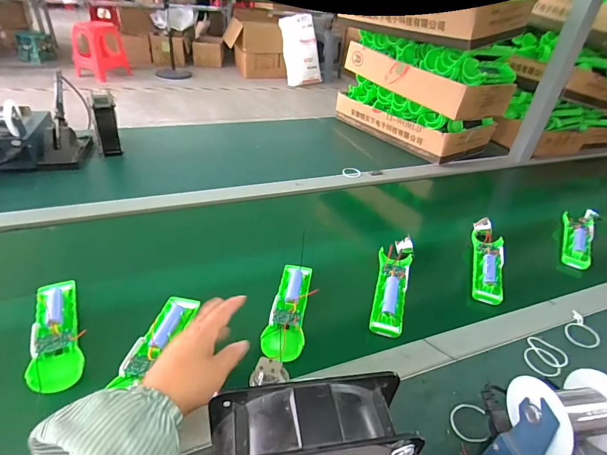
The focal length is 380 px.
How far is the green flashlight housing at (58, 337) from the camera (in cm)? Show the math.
Opposite edges: (67, 280), (50, 394)
Actual size ≈ 13.7 cm
Apparent size = √((67 - 50)² + (394 - 280)²) = 115 px
Depth = focal length × actual size / apparent size = 380 × 13.7 / 115 = 45.3 cm
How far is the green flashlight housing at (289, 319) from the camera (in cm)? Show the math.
Opposite edges: (305, 267), (276, 360)
Actual size ≈ 13.2 cm
Apparent size = √((305 - 276)² + (360 - 267)²) = 97 px
Depth = focal length × actual size / apparent size = 380 × 13.2 / 97 = 51.7 cm
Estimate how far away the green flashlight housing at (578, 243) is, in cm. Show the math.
Opposite edges: (588, 209), (582, 270)
Actual size ≈ 11.8 cm
Apparent size = √((588 - 582)² + (270 - 209)²) = 61 px
Depth = focal length × actual size / apparent size = 380 × 11.8 / 61 = 73.5 cm
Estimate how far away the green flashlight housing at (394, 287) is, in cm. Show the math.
Opposite edges: (397, 256), (384, 336)
Actual size ≈ 12.0 cm
Apparent size = √((397 - 384)² + (336 - 256)²) = 81 px
Depth = focal length × actual size / apparent size = 380 × 12.0 / 81 = 56.3 cm
